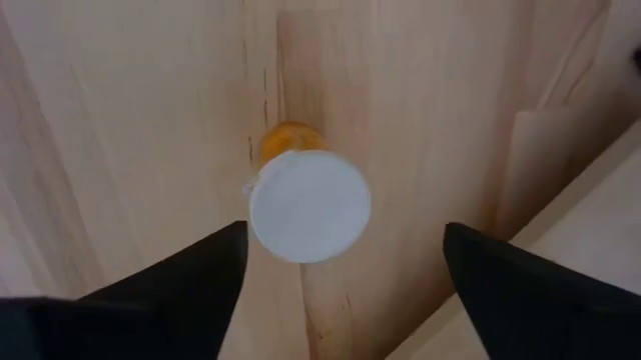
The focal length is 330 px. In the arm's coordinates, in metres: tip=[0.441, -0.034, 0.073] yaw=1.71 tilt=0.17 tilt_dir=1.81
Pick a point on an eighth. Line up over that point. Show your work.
Eighth: pixel (308, 204)
Spot straight below the gripper: (345, 224)
Error right in the picture ≈ -0.013 m
Error up in the picture ≈ 0.010 m
Picture right, in the arm's axes = (cos(yaw), sin(yaw)) = (cos(1.71), sin(1.71)) = (-0.139, 0.990)
Picture up, in the arm's axes = (-sin(yaw), cos(yaw)) = (-0.990, -0.139)
Move = error right × picture right + error up × picture up = -0.013 × (-0.139, 0.990) + 0.010 × (-0.990, -0.139) = (-0.008, -0.014) m
New position = tip + move = (0.441, -0.034) + (-0.008, -0.014) = (0.433, -0.048) m
Length of the move = √((-0.008)² + (-0.014)²) = 0.016 m
Lined up before moving (within 0.02 m)? 0.016 < 0.02, so yes
